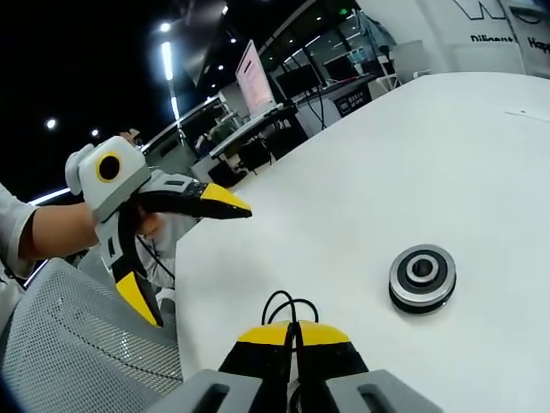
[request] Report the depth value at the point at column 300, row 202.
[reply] 279mm
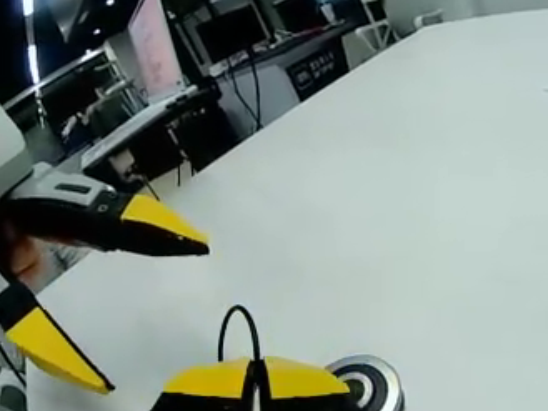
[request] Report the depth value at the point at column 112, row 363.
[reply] 231mm
